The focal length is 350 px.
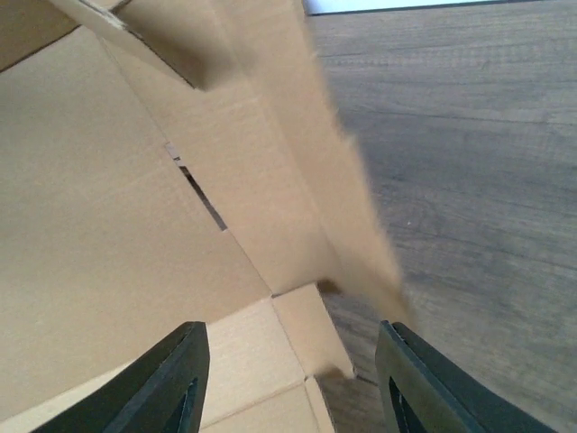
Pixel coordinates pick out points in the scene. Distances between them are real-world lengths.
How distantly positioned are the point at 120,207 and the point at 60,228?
3.5 centimetres

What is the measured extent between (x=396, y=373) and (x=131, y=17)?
6.31 inches

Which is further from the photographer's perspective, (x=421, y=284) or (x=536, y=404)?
(x=421, y=284)

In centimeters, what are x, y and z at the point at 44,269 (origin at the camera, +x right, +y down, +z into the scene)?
(-14.1, 3.1, 20.3)

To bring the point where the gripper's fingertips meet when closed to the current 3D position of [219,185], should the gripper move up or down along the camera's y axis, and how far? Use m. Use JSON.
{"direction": "up", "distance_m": 0.051}

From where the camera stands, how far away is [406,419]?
3.17 inches

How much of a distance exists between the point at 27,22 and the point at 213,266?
149 mm

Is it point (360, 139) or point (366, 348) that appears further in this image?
point (360, 139)

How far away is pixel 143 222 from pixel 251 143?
81 mm

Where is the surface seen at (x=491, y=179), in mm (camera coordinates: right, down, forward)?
(156, -28, 266)

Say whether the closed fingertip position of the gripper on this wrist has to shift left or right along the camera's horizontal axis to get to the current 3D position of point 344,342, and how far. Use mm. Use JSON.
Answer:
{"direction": "right", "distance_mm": 38}

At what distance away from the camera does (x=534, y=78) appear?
30.3 centimetres

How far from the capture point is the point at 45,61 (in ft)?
0.498

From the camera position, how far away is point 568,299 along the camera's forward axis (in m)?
0.209

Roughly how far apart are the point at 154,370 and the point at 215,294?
0.170 metres

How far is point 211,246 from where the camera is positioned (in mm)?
215

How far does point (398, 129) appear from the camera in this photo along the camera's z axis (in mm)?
321

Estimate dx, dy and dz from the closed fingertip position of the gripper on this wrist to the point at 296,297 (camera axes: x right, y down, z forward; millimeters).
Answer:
(4, 16, 124)

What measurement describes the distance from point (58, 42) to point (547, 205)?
302 millimetres

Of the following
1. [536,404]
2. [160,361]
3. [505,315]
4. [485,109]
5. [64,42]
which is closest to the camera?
[160,361]

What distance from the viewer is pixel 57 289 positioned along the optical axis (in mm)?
211

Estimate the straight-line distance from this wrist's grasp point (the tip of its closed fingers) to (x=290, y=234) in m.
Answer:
0.113

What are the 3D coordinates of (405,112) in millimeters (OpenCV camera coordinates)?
(111, -98, 329)

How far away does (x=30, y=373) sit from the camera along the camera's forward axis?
0.784 ft

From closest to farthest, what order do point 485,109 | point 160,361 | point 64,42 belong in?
point 160,361
point 64,42
point 485,109

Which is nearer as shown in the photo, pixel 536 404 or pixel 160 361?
pixel 160 361

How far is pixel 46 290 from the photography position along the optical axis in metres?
0.210
